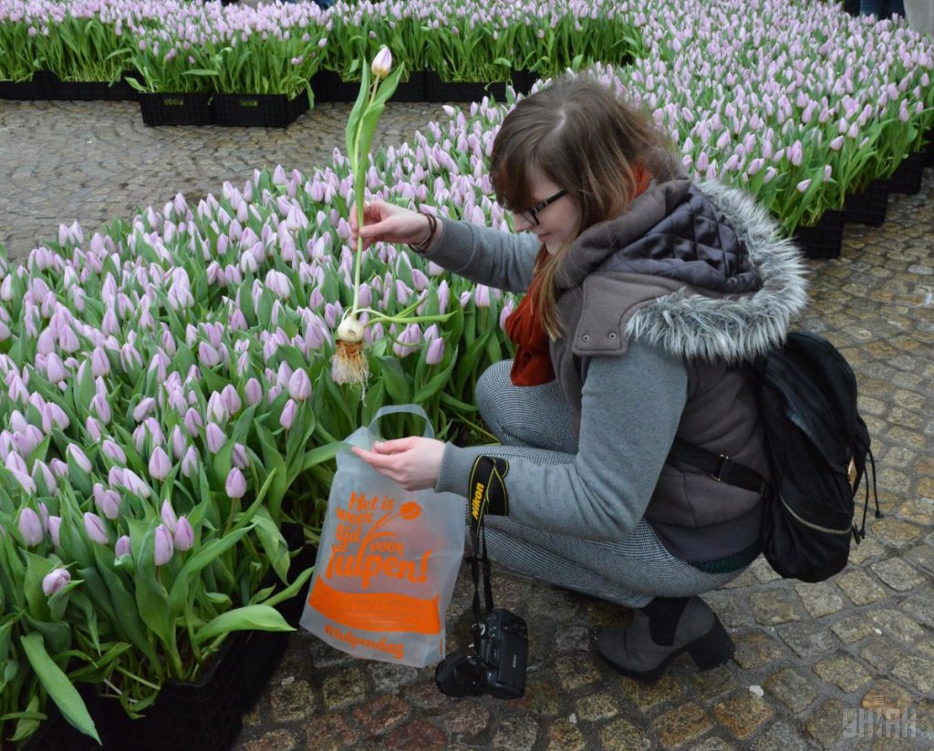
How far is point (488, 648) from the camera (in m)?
2.129
